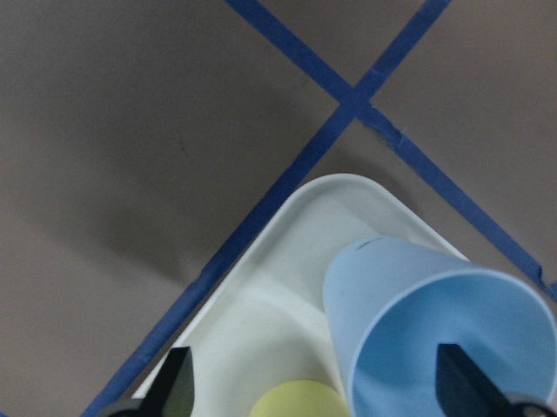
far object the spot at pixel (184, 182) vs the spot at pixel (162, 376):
spot at pixel (184, 182)
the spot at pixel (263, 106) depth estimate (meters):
0.20
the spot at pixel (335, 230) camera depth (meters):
0.21
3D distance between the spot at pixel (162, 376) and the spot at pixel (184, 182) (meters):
0.10
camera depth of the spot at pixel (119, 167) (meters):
0.19
